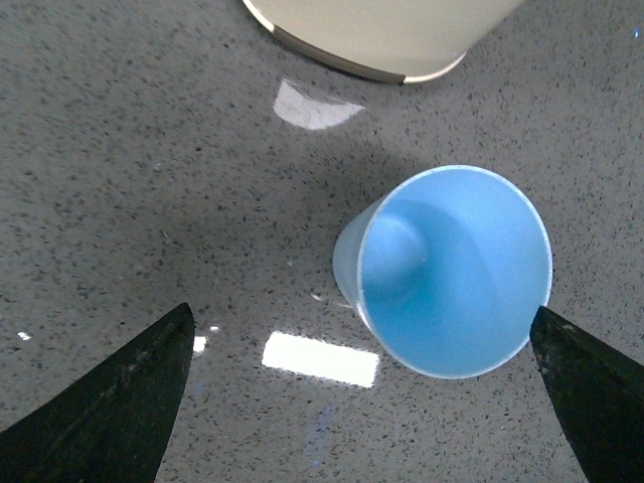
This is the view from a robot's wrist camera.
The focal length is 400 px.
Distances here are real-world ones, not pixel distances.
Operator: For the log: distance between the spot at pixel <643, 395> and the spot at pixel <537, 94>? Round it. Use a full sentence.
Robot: distance from the spot at pixel <643, 395> to the spot at pixel <537, 94> is roughly 24 cm
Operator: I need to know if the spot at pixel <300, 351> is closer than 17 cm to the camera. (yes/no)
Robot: no
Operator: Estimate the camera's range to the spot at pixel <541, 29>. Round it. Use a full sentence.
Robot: Relative to the camera, the spot at pixel <541, 29> sits at a depth of 26 cm.
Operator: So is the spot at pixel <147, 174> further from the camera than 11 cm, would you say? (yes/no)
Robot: yes
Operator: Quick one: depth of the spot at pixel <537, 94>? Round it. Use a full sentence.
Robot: The distance between the camera and the spot at pixel <537, 94> comes out to 25 cm.
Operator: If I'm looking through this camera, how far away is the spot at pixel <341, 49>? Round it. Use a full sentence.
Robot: From the lens, the spot at pixel <341, 49> is about 20 cm away.
